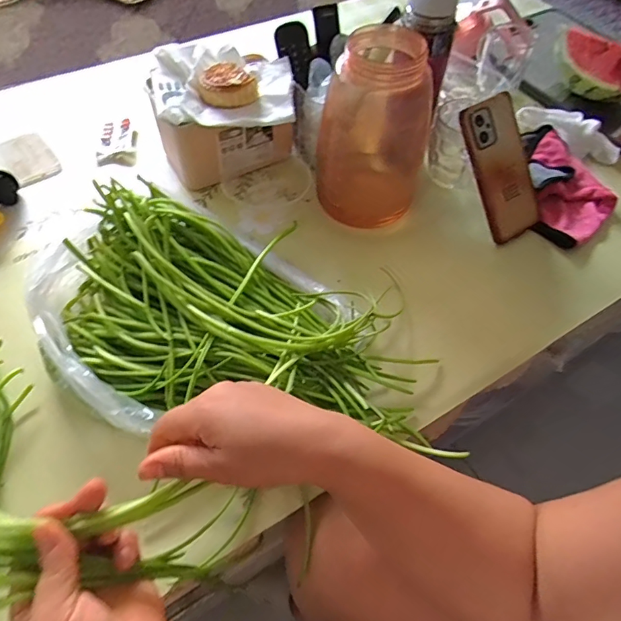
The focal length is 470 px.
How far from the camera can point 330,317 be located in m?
0.49

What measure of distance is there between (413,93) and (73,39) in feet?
3.25

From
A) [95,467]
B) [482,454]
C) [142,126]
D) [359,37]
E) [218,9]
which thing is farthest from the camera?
[482,454]

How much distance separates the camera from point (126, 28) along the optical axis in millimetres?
1119

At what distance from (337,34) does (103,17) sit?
0.81m

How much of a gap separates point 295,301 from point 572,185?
1.385 ft

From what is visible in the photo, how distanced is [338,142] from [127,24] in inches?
36.48

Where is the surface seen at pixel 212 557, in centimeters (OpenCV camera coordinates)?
(-7.8, 19.6, 37.0)

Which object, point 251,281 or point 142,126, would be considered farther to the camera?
point 142,126

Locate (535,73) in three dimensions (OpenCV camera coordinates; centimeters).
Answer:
(36.3, -38.3, 75.4)

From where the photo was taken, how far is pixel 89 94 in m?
0.74

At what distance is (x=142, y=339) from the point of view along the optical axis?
433 millimetres

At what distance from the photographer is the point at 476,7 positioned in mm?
741

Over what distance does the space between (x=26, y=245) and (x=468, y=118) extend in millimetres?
536

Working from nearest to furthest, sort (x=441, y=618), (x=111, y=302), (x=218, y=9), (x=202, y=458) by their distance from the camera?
(x=202, y=458) < (x=441, y=618) < (x=111, y=302) < (x=218, y=9)

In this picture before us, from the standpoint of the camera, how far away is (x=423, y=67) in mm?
467

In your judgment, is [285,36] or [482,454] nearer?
[285,36]

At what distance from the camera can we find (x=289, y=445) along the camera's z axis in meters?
0.30

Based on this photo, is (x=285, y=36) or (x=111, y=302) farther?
(x=285, y=36)

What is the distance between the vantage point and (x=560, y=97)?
0.75m

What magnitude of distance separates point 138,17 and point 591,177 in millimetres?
1076

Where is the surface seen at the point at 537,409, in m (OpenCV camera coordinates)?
(0.763, 0.333, 1.570)

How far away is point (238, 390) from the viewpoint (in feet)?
1.06
